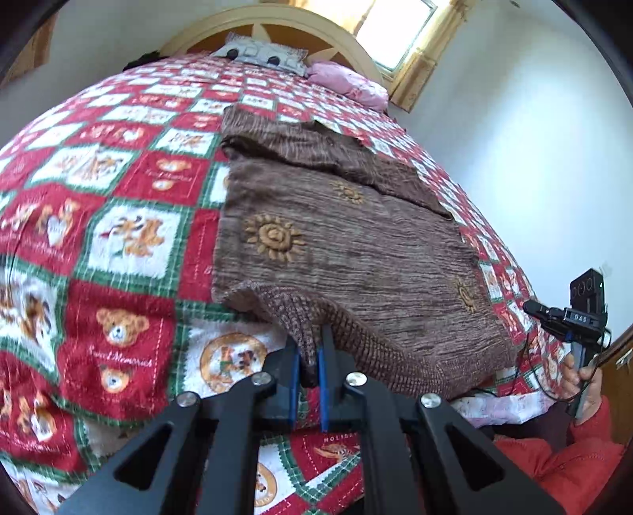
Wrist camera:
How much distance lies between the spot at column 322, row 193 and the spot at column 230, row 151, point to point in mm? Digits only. 130
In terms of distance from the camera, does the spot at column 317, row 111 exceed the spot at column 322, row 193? Yes
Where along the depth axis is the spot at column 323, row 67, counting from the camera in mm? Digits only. 1178
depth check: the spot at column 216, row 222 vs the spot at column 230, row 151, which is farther spot at column 230, row 151
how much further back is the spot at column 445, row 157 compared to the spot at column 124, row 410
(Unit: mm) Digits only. 1740
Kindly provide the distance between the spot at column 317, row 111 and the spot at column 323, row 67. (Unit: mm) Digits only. 1014
